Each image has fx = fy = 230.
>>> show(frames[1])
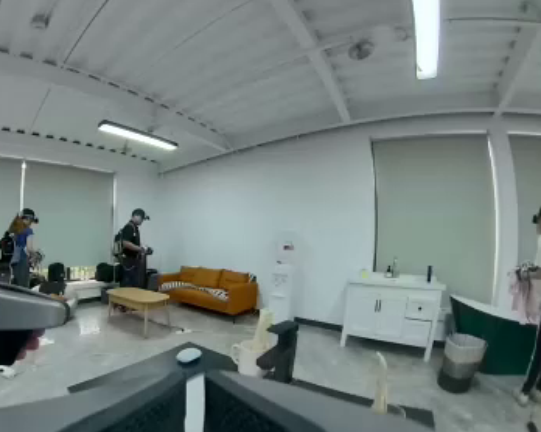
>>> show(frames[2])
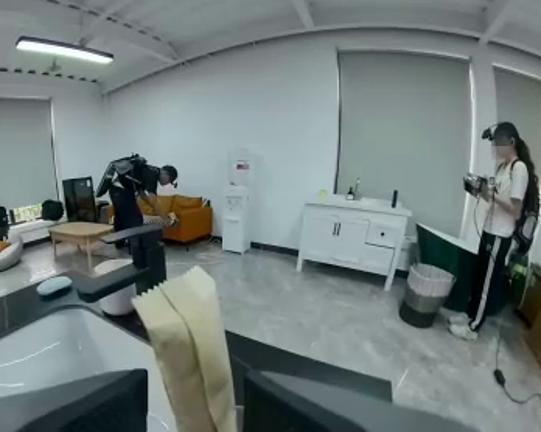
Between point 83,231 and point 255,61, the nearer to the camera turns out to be point 83,231.
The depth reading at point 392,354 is 4.5 feet.
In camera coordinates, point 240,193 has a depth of 9.5 feet.
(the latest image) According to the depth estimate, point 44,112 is 9.1 feet from the camera.
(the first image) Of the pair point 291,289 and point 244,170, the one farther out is point 244,170.
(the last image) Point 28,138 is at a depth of 8.5 feet.
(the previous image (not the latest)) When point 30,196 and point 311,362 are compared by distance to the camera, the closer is point 311,362.
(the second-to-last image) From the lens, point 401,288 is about 7.7 feet away.
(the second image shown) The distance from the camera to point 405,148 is 8.7 feet.
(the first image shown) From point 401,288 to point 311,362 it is 3.9 feet.
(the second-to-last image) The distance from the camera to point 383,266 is 9.8 feet.
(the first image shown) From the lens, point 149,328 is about 8.0 feet away.
